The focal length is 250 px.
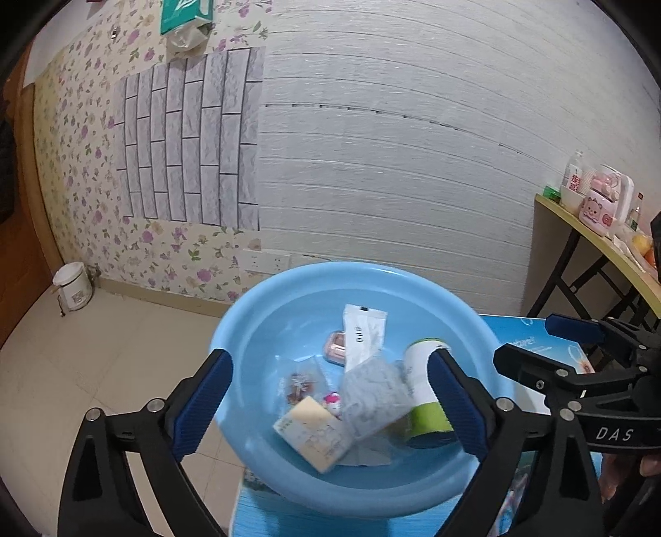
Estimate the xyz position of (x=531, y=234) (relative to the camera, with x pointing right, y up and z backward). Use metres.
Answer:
(0.719, 0.165, -0.686)

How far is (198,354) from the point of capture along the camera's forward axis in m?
0.942

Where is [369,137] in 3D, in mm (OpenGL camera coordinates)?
(106, 387, -606)

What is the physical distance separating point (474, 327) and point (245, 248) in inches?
30.92

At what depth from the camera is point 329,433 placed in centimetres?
18.4

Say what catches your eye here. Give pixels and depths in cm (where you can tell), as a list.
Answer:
- green-and-white can [422, 397]: 17.6 cm
- cream card box [314, 434]: 18.5 cm
- grey mesh packet [372, 397]
- white sachet [364, 335]: 27.8 cm
- light-blue basin [248, 314]: 22.2 cm
- side table [584, 231]

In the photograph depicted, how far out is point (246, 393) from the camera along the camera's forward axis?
18.5 cm

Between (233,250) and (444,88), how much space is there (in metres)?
0.856

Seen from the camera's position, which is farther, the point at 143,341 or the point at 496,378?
the point at 143,341

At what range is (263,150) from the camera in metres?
0.652

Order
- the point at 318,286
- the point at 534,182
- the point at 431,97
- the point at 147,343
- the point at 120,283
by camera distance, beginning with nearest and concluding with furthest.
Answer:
the point at 318,286, the point at 431,97, the point at 534,182, the point at 147,343, the point at 120,283

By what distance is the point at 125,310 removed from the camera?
1025mm

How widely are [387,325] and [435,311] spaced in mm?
63

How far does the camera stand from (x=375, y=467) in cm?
18.3

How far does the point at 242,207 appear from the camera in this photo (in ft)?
2.500

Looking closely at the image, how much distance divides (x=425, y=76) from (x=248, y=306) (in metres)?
0.701

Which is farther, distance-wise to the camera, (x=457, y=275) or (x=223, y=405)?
(x=457, y=275)

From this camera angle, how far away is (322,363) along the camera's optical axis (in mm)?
284
